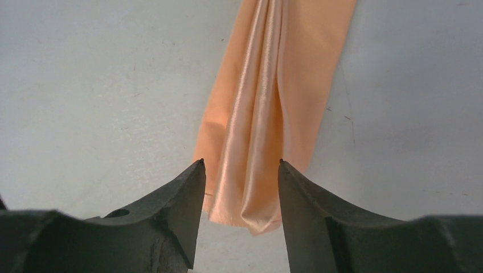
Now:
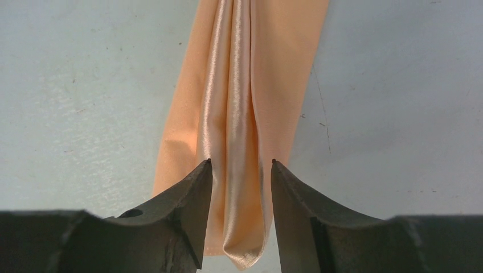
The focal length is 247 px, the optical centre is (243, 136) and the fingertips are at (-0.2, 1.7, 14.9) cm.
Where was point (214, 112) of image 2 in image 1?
[244, 101]
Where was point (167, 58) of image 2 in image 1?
[211, 52]
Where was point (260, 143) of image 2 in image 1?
[285, 130]
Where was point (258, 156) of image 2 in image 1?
[283, 142]
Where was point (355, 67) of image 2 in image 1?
[381, 65]
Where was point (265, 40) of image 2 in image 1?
[296, 37]
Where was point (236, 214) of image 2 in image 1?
[255, 185]
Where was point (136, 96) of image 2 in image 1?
[183, 84]
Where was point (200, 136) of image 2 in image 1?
[229, 122]
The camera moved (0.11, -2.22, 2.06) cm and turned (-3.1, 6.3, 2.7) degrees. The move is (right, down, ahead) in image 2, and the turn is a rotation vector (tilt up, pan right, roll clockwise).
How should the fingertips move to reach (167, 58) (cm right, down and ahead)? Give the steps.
In image 1: (211, 52)
Lens distortion: small
Corrected for the turn = (211, 52) rotated by (3.1, -6.3, -2.7) degrees = (177, 37)
Shift in y = 37 - 58 = -21 px
Pixels from centre = 37 - 136 = -99 px
Depth = (focal length · move down - pixels from centre · move ahead) / shift = (247 · (-2.22) - (-99) · 2.06) / (-21) = (-548.34 - (-203.94)) / (-21) = -344.4 / (-21) = 16.4 cm
Right of the camera = (x - centre x) · depth / focal length = (167 - 243) · 16.4 / 247 = -5.0 cm
Down from the camera = (y - centre y) · depth / focal length = (58 - 136) · 16.4 / 247 = -5.2 cm
Offset = (right, down, depth) - fingertips = (-5.0, -5.2, 16.4) - (-0.2, 1.7, 14.9) = (-4.8, -6.9, 1.5) cm
Between the fingers? no
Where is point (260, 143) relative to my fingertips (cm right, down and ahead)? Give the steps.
In image 1: (285, 130)
Lens distortion: small
Corrected for the turn = (285, 130) rotated by (3.1, -6.3, -2.7) degrees = (257, 115)
Shift in y = 115 - 143 = -28 px
Pixels from centre = 115 - 136 = -21 px
Depth = (focal length · move down - pixels from centre · move ahead) / shift = (247 · (-2.22) - (-21) · 2.06) / (-28) = (-548.34 - (-43.26)) / (-28) = -505.08 / (-28) = 18.0 cm
Right of the camera = (x - centre x) · depth / focal length = (260 - 243) · 18.0 / 247 = 1.2 cm
Down from the camera = (y - centre y) · depth / focal length = (143 - 136) · 18.0 / 247 = 0.5 cm
Offset = (right, down, depth) - fingertips = (1.2, 0.5, 18.0) - (-0.2, 1.7, 14.9) = (1.4, -1.2, 3.1) cm
Between the fingers? no
